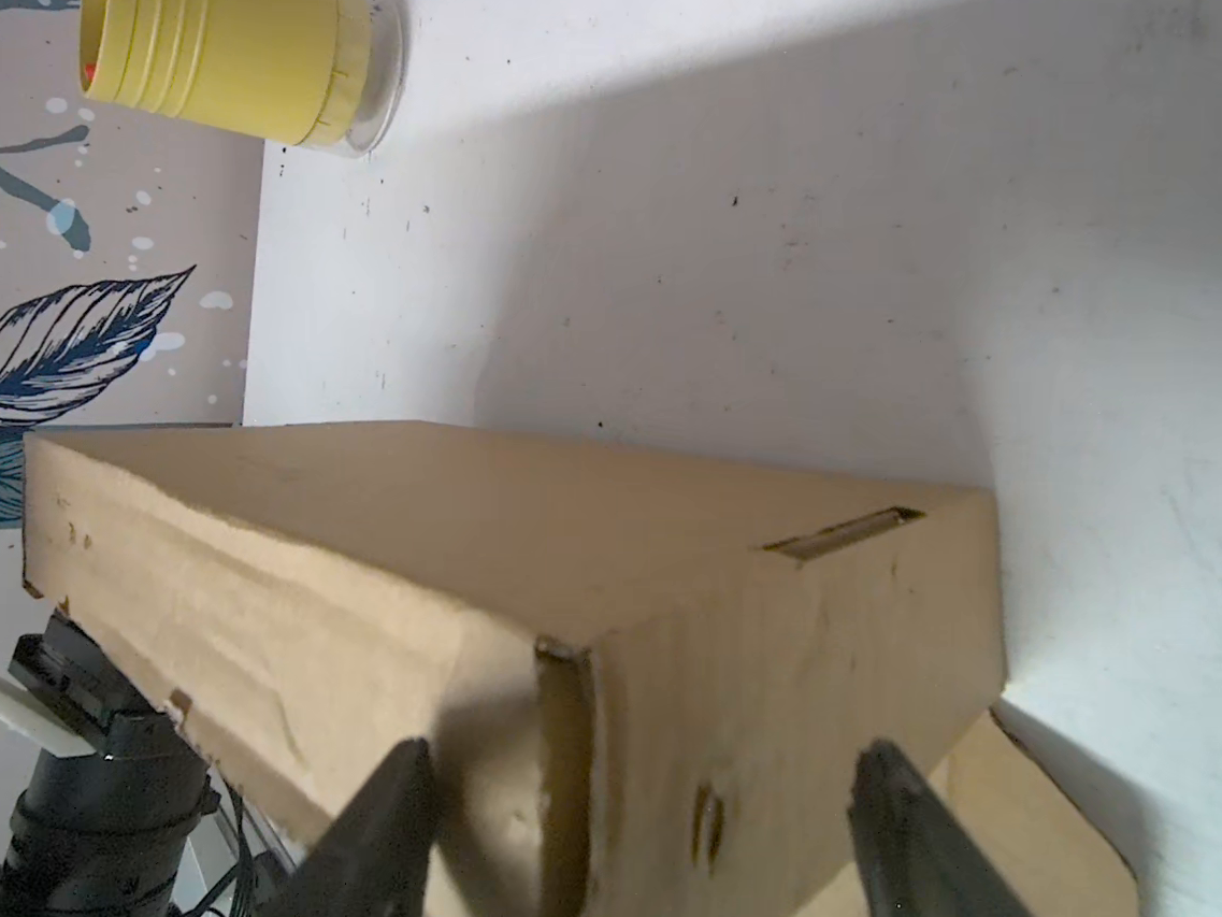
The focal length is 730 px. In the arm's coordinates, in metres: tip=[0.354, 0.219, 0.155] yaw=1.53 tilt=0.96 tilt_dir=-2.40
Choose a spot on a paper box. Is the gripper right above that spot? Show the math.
Paper box: pixel (791, 677)
Where the gripper would land: (639, 777)
Error right in the image: about 0.007 m
Error up in the image: about 0.008 m
Image right, in the arm's axes = (cos(yaw), sin(yaw)) = (cos(1.53), sin(1.53)) = (0.041, 0.999)
Image up, in the arm's axes = (-sin(yaw), cos(yaw)) = (-0.999, 0.041)
Move = error right * image right + error up * image up = 0.007 * (0.041, 0.999) + 0.008 * (-0.999, 0.041) = (-0.008, 0.007) m
Target = tip + move = (0.354, 0.219) + (-0.008, 0.007) = (0.346, 0.226) m
Distance to move = sqrt((-0.008)^2 + 0.007^2) = 0.011 m
Lined up (within 0.02 m)? 0.011 < 0.02, so yes
